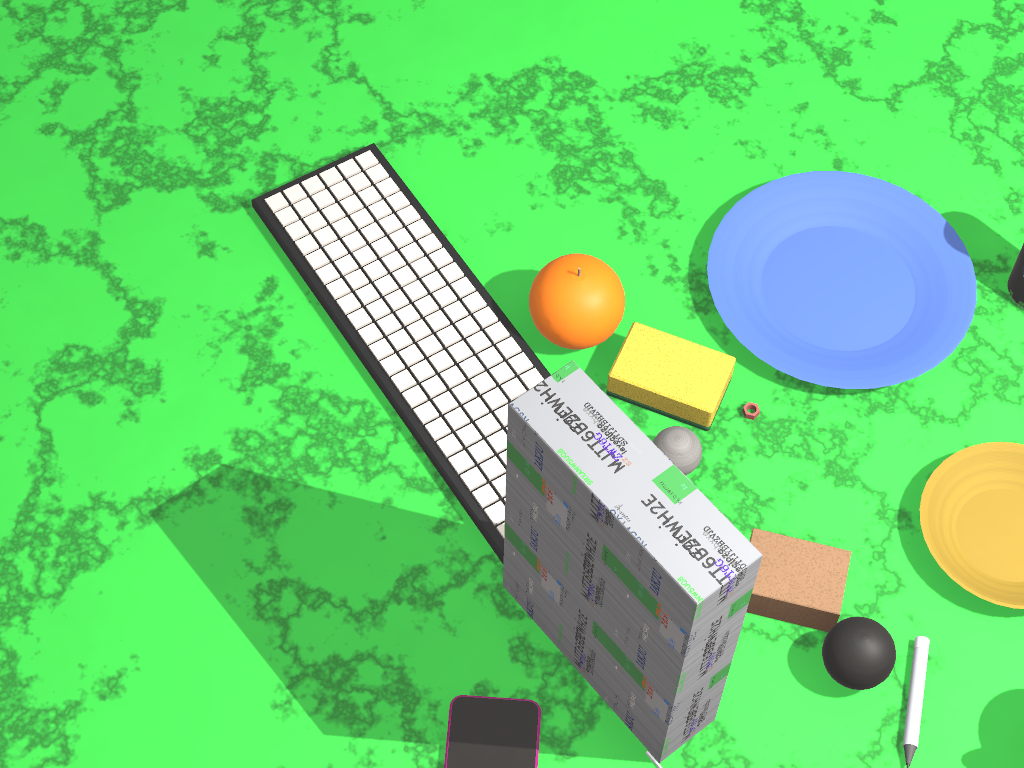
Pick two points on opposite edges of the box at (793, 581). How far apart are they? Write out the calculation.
True size: about 6.6 cm
Edges: (784, 621), (803, 540)
Size in the image = sqrt((803 - 784)^2 + (621 - 540)^2) = 83 px
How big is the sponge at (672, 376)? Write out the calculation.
True size: about 9.6 cm
Edges: (617, 356), (723, 395)
Size in the image = sqrt((723 - 617)^2 + (395 - 356)^2) = 113 px
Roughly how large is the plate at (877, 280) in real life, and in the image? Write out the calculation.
True size: about 23.9 cm
Edges: (708, 280), (975, 280)
Size in the image = 975 - 708 = 267 px
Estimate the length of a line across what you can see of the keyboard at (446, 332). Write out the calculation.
True size: about 13.2 cm
Edges: (376, 382), (493, 300)
Size in the image = sqrt((493 - 376)^2 + (382 - 300)^2) = 143 px
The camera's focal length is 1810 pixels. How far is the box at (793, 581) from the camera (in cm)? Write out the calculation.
Depth = focal length * true size / size in the image = 1810 * 6.6 / 83 = 143.9 cm
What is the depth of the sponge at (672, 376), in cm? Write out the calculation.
Depth = focal length * true size / size in the image = 1810 * 9.6 / 113 = 153.8 cm
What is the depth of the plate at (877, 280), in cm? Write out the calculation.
Depth = focal length * true size / size in the image = 1810 * 23.9 / 267 = 162.0 cm
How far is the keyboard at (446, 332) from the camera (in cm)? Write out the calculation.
Depth = focal length * true size / size in the image = 1810 * 13.2 / 143 = 167.1 cm
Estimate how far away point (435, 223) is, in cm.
165.4
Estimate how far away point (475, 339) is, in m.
1.580
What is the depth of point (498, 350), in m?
1.578
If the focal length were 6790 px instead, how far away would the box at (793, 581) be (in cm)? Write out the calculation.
Depth = focal length * true size / size in the image = 6790 * 6.6 / 83 = 539.9 cm
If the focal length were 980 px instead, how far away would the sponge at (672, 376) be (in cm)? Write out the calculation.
Depth = focal length * true size / size in the image = 980 * 9.6 / 113 = 83.3 cm
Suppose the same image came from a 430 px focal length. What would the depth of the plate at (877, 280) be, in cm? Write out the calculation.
Depth = focal length * true size / size in the image = 430 * 23.9 / 267 = 38.5 cm
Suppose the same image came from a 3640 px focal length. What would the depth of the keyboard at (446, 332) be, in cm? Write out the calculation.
Depth = focal length * true size / size in the image = 3640 * 13.2 / 143 = 336.0 cm
